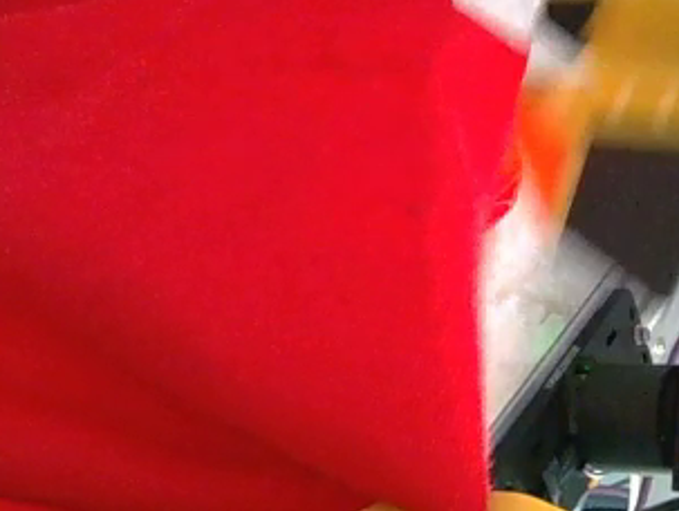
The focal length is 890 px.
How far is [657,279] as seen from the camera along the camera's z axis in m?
0.199

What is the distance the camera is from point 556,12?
235mm

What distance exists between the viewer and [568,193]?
19.7 centimetres

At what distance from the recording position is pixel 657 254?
19.5 centimetres

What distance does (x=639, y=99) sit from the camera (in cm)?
18.6

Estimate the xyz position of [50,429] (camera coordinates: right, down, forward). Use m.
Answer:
(-0.047, 0.028, 0.153)

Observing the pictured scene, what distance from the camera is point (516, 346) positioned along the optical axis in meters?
0.482

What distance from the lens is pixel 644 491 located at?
0.546 meters

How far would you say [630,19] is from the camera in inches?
8.74

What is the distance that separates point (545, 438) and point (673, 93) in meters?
0.331

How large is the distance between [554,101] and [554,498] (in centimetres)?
34.4

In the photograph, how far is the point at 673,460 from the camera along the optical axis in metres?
0.453

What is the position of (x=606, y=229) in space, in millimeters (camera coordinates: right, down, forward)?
(62, -6, 198)

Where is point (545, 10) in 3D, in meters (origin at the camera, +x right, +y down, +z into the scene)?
(0.057, -0.068, 0.238)
